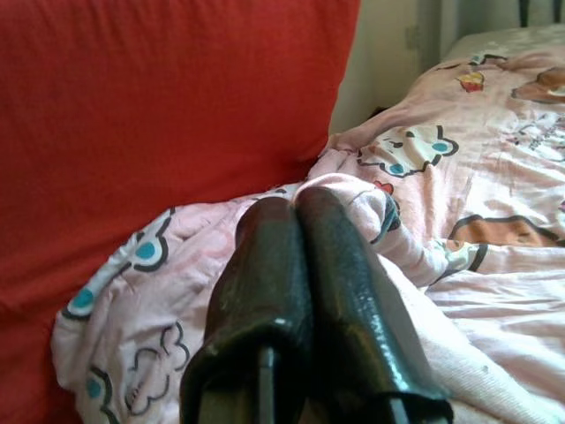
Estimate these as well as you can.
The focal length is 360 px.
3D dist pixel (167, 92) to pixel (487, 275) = 17.1 in
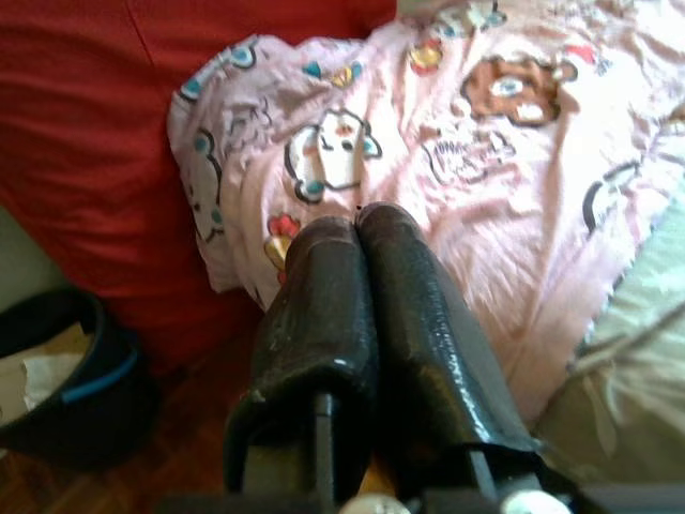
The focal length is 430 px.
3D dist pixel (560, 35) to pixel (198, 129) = 27.3 in
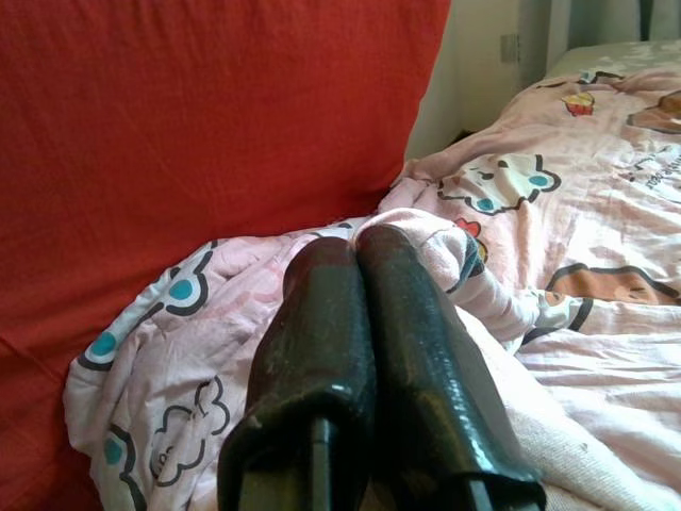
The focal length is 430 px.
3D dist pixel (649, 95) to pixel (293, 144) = 29.3 in
